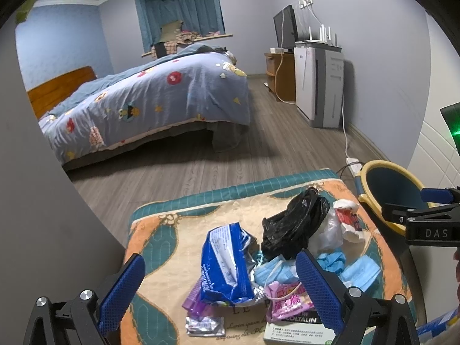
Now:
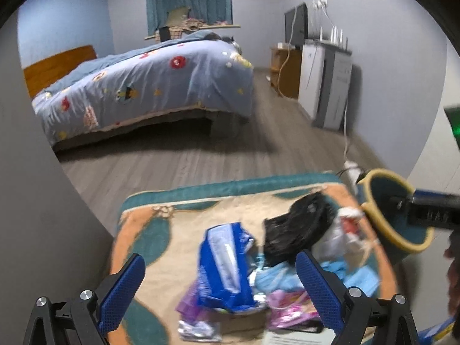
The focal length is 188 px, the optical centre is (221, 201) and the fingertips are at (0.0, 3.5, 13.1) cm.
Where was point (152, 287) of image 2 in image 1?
[162, 288]
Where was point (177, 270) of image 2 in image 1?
[183, 271]
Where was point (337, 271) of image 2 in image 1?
[335, 262]
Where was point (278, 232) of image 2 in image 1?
[275, 229]
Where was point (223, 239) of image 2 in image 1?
[222, 238]
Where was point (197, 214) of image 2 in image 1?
[200, 219]
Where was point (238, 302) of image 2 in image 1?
[238, 295]
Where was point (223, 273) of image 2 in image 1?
[224, 270]
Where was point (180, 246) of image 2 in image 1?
[185, 249]
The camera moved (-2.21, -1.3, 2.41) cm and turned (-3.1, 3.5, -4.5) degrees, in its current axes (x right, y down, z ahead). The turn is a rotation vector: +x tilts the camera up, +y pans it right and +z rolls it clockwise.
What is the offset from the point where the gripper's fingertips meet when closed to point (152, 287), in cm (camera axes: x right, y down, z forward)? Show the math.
In image 1: (162, 288)
Lens distortion: noticeable, but triangulation still works here
Without the rotation = (162, 288) rotated by (3.1, -3.5, 4.5) degrees = (144, 272)
Parallax in y = 272 − 287 = -15 px
Pixels from centre = 272 − 201 = 71 px
Depth = (focal length × move down − pixels from centre × move ahead) / parallax = (188 × (-1.3) − 71 × 2.41) / (-15) = (-244.4 − 171.11) / (-15) = -415.51 / (-15) = 27.7 cm
Right of the camera ≈ -11.5 cm
Down from the camera ≈ 14.3 cm
Offset = (right, down, depth) − fingertips = (-11.5, 14.3, 27.7) − (0.0, 3.5, 13.1) = (-11.5, 10.8, 14.6) cm
Would closing now pinch that exact spot? no
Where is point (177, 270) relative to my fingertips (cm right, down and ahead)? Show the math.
In image 1: (183, 271)
Lens distortion: small
Without the rotation = (183, 271) rotated by (3.1, -3.5, 4.5) degrees = (167, 257)
Parallax in y = 257 − 270 = -13 px
Pixels from centre = 257 − 201 = 56 px
Depth = (focal length × move down − pixels from centre × move ahead) / parallax = (188 × (-1.3) − 56 × 2.41) / (-13) = (-244.4 − 134.96) / (-13) = -379.36 / (-13) = 29.2 cm
Right of the camera ≈ -7.4 cm
Down from the camera ≈ 11.4 cm
Offset = (right, down, depth) − fingertips = (-7.4, 11.4, 29.2) − (0.0, 3.5, 13.1) = (-7.4, 7.9, 16.1) cm
Would closing now pinch that exact spot? no
